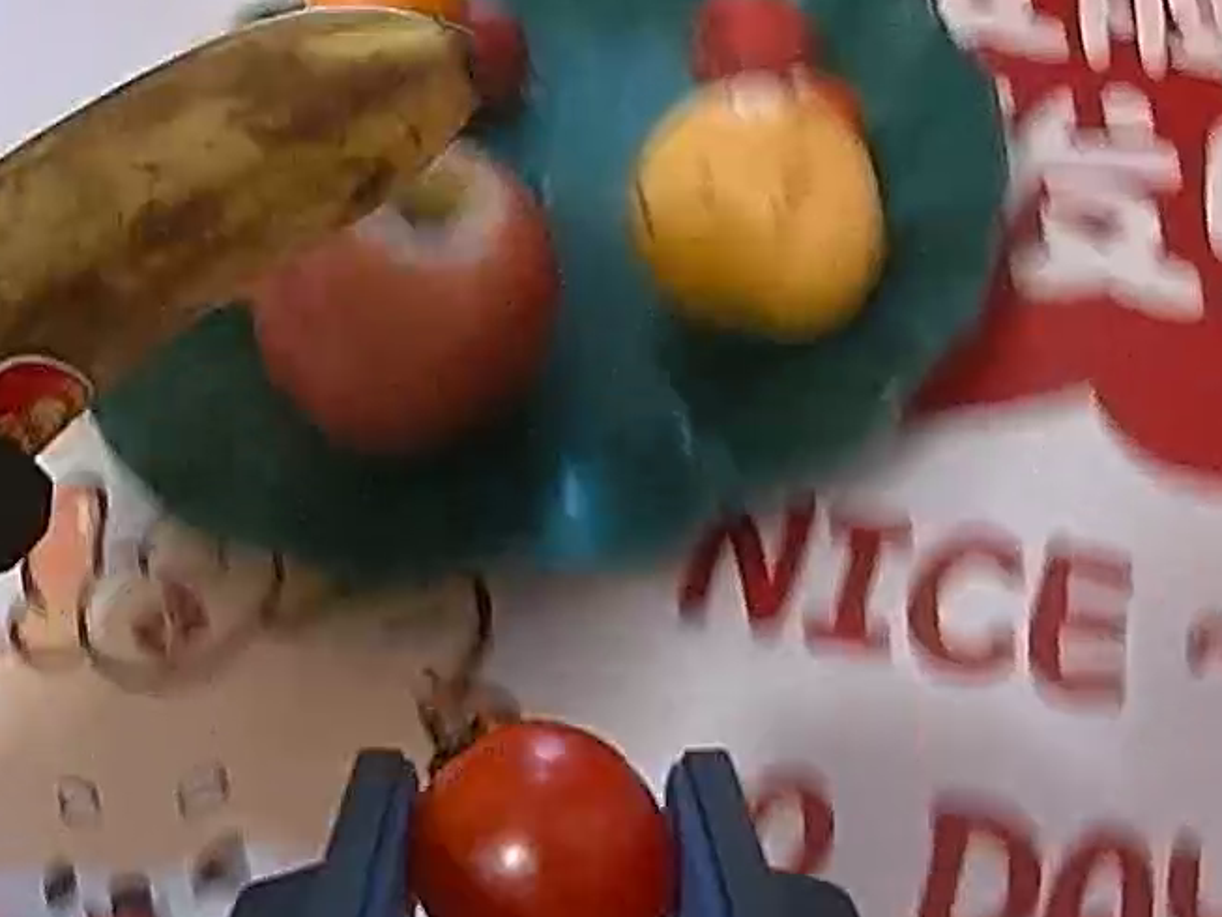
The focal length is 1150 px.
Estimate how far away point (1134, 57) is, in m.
0.287
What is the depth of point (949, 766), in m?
0.200
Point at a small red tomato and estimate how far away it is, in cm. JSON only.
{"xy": [539, 848], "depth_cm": 10.4}
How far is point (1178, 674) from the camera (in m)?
0.197
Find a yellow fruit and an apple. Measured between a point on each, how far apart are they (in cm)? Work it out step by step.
Yellow fruit: at (758, 223), depth ≈ 21.6 cm
Apple: at (395, 334), depth ≈ 21.8 cm
Difference in the image plane ≈ 7.4 cm
Depth difference = 21.8 - 21.6 = 0.2 cm
Straight-line distance = sqrt(difference in the image plane^2 + depth difference^2) = sqrt(7.4^2 + 0.2^2) = 7.4 cm
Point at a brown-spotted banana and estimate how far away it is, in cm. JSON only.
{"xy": [249, 146], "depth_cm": 12.9}
